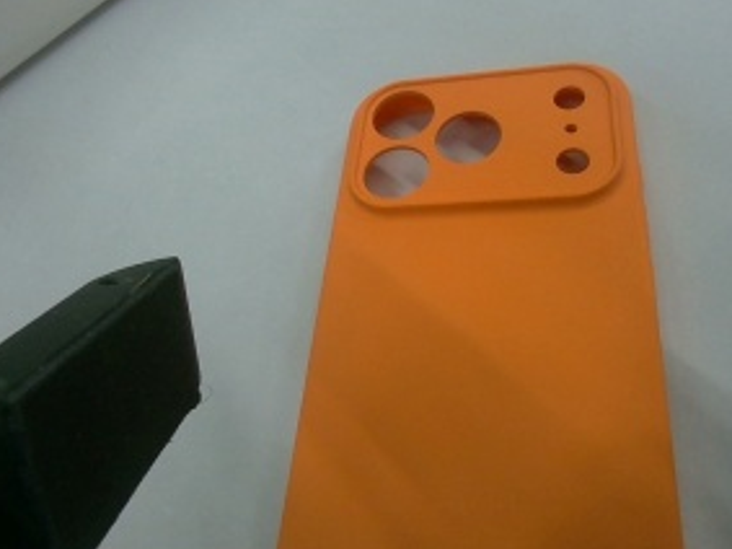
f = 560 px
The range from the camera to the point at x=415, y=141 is 0.148 m.
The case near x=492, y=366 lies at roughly 0.114 m from the camera.
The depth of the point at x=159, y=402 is 0.079 m.
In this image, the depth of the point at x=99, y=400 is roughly 0.068 m.
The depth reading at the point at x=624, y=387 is 0.104 m.
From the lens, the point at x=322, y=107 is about 0.183 m away.
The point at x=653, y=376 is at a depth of 0.104 m.
